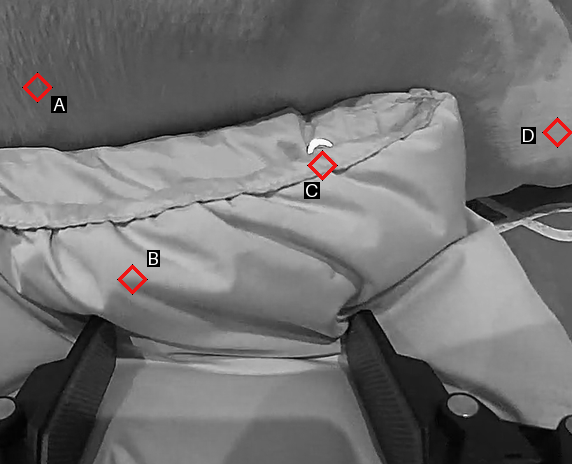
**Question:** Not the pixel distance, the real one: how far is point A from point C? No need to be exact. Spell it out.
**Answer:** four inches

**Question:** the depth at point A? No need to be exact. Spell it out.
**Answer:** five inches

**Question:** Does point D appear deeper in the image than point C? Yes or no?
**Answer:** yes

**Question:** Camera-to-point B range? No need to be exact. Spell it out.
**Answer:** four inches

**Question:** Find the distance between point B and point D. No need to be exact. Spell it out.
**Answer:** eight inches

